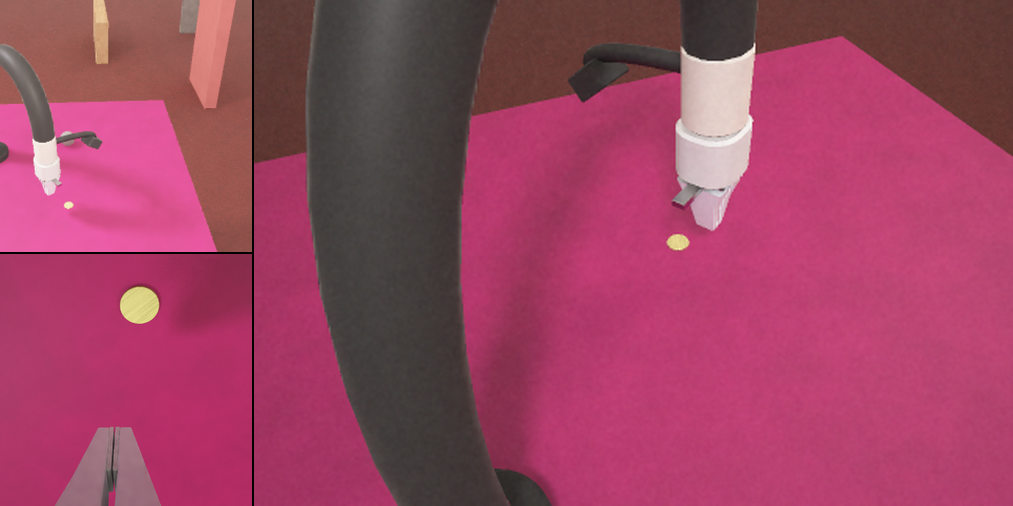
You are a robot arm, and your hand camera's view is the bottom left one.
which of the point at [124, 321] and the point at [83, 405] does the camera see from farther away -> Between the point at [124, 321] and the point at [83, 405], the more distant from the lens is the point at [83, 405].
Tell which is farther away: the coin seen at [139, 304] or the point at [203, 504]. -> Between the coin seen at [139, 304] and the point at [203, 504], the one lying at greater depth is the point at [203, 504].
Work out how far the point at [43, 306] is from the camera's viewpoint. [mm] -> Along the camera's viewing axis, the point at [43, 306] is 160 millimetres out.
